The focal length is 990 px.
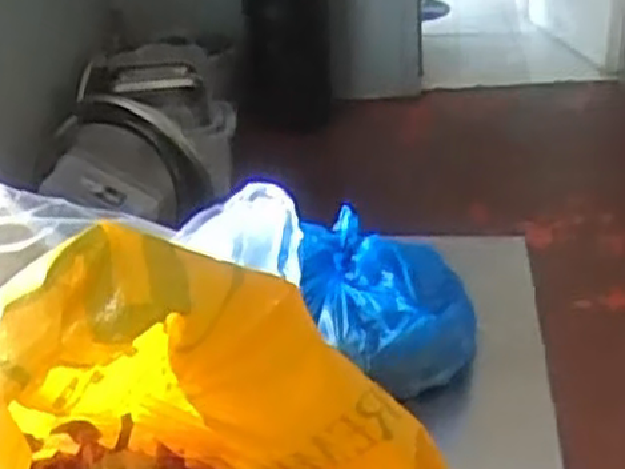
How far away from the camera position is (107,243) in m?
0.475

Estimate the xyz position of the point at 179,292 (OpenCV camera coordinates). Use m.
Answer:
(-0.064, 0.028, 0.474)

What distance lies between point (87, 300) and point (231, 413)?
111mm

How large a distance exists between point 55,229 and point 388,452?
576 millimetres

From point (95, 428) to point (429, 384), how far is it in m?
0.351

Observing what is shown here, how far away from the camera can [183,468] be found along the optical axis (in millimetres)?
594

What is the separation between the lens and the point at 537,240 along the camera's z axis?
281.9 centimetres

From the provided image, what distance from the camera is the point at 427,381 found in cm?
88.3

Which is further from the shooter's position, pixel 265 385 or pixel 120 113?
pixel 120 113

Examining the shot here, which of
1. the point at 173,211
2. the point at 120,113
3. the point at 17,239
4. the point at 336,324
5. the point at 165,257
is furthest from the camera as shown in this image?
the point at 173,211

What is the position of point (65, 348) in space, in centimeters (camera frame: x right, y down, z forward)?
(-11.9, 5.5, 47.1)

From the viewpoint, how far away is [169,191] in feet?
8.407

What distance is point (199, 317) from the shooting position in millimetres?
474

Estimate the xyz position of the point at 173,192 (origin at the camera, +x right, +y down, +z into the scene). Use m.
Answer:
(-0.364, -0.110, 2.572)

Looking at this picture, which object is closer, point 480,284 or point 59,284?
point 59,284

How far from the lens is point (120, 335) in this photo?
468 mm

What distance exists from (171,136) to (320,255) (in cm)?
155.8

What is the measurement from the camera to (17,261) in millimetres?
963

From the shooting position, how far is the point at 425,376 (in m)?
0.881

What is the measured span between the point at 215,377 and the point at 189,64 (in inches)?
87.08

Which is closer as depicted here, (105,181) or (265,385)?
(265,385)

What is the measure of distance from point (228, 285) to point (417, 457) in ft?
0.432

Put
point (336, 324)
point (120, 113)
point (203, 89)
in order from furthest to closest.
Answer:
point (203, 89) → point (120, 113) → point (336, 324)
